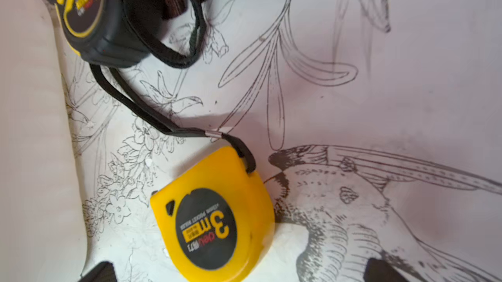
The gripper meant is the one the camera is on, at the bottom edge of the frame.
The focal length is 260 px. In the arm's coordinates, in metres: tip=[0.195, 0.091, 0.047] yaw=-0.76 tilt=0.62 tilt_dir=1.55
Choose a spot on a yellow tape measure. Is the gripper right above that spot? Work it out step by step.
Yellow tape measure: pixel (214, 221)
Spot straight below the gripper: (265, 247)
Error right in the image ≈ -0.022 m
Error up in the image ≈ 0.010 m
Image right, in the arm's axes = (cos(yaw), sin(yaw)) = (cos(-0.76), sin(-0.76)) = (0.725, -0.689)
Image up, in the arm's axes = (-sin(yaw), cos(yaw)) = (0.689, 0.725)
Move = error right · image right + error up · image up = -0.022 · (0.725, -0.689) + 0.010 · (0.689, 0.725) = (-0.009, 0.022) m
New position = tip + move = (0.195, 0.091) + (-0.009, 0.022) = (0.186, 0.113) m
Distance to move = √((-0.009)² + 0.022²) = 0.024 m
Lined up (within 0.02 m)? 0.024 ≥ 0.02, so no
